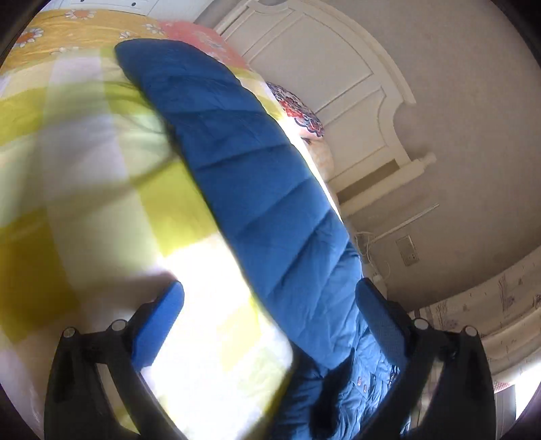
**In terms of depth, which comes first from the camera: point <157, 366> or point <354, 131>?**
point <157, 366>

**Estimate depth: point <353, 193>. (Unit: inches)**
37.9

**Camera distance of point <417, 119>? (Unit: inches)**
28.3

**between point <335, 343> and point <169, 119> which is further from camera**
point <335, 343>

